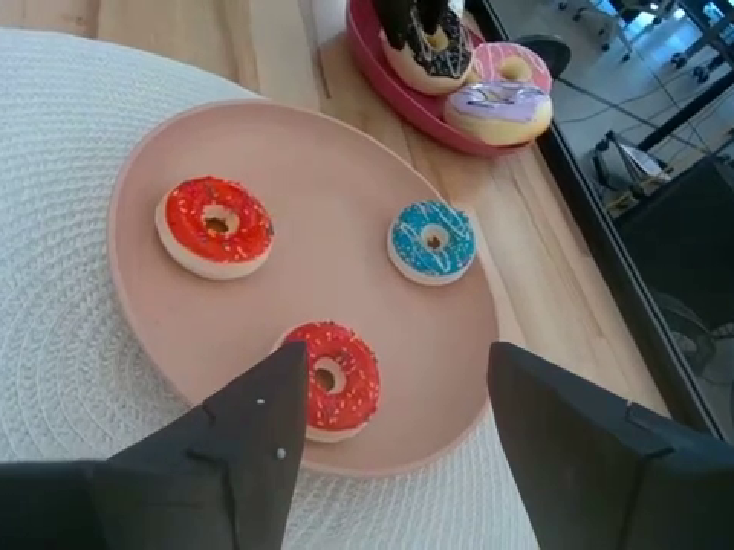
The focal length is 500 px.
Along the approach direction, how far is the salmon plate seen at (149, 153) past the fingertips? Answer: 4.6 in
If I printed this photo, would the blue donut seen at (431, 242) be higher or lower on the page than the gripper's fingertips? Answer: Higher
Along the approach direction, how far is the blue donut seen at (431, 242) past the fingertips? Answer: 6.5 in
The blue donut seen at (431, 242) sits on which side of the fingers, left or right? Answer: Right
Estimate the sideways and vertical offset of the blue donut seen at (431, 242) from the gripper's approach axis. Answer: Right by 1.1 in; down by 0.8 in
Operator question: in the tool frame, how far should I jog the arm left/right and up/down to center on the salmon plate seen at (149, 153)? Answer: Left by 3.9 in; up by 1.3 in
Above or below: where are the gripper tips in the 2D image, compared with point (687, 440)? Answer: Above
